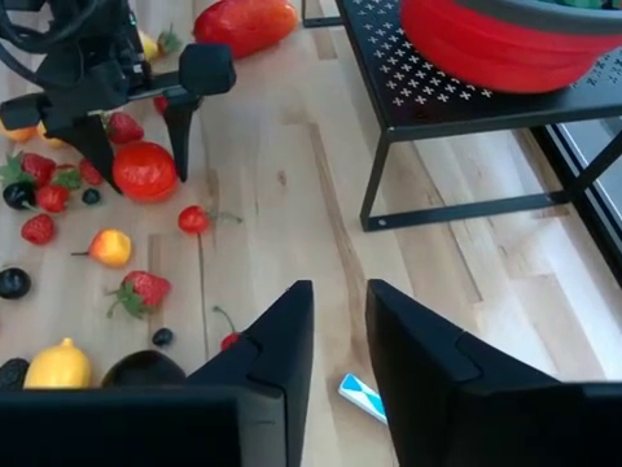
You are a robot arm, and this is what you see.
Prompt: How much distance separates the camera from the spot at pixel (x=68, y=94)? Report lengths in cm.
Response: 28.2 cm

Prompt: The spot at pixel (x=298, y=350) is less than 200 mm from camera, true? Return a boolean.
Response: true

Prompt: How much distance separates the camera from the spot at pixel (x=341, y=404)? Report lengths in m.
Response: 0.309 m

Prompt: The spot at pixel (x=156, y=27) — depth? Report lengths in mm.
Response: 512 mm

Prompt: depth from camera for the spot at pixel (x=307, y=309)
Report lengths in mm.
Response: 87 mm

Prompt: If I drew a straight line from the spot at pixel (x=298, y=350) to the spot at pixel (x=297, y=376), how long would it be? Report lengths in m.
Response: 0.004 m

